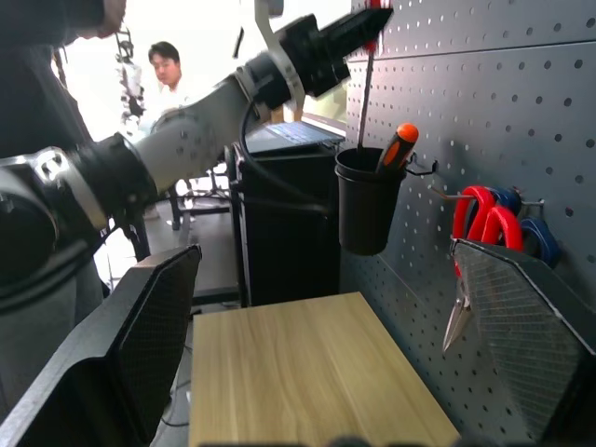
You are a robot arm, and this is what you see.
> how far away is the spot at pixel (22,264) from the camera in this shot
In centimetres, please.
24.2cm
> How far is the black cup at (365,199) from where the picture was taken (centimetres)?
40.2cm
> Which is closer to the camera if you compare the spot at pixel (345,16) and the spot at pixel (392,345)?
The spot at pixel (345,16)
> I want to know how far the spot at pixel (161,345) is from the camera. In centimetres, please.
7.8cm
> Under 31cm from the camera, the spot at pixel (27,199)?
Yep
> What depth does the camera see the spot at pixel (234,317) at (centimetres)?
59.6cm
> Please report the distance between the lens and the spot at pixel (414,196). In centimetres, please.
45.1cm
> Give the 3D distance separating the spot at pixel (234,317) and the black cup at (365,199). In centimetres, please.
31.6cm
